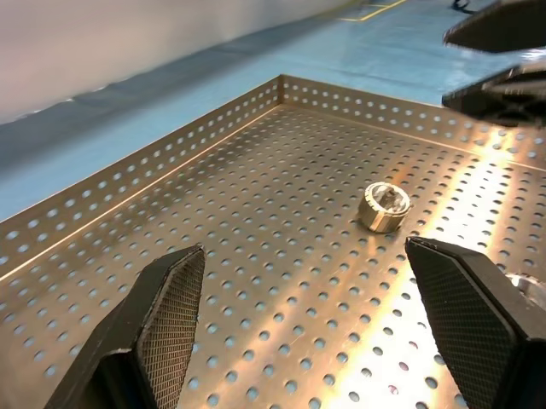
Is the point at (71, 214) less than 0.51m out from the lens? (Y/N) Y
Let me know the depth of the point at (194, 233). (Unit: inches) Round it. approximately 11in
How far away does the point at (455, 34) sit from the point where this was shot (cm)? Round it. approximately 21cm
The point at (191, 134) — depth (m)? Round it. approximately 0.36m
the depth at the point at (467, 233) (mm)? approximately 262mm
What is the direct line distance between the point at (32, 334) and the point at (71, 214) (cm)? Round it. approximately 10cm
